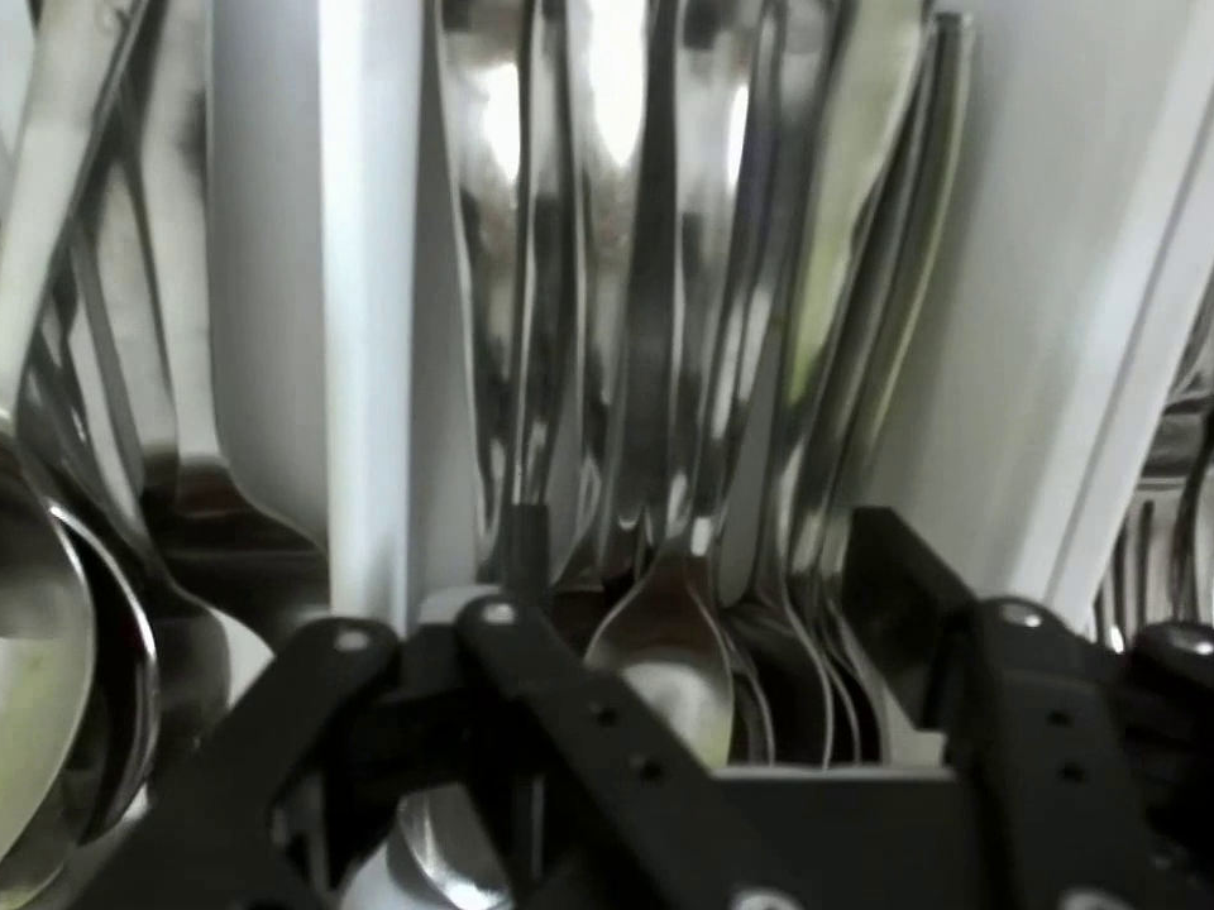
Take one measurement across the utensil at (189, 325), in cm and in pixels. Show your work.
Real size ≈ 10.2 cm
Endpoints: (142, 110), (257, 634)
Size in the image = √((257 − 142)² + (634 − 110)²) = 536 px
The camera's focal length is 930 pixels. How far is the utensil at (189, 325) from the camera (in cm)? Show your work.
Distance from the camera = focal length × real size / size in the image = 930 × 10.2 / 536 = 17.7 cm
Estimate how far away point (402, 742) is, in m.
0.12
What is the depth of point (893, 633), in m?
0.15
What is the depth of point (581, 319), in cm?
17.7
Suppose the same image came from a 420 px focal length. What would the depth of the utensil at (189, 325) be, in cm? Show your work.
Distance from the camera = focal length × real size / size in the image = 420 × 10.2 / 536 = 8.0 cm
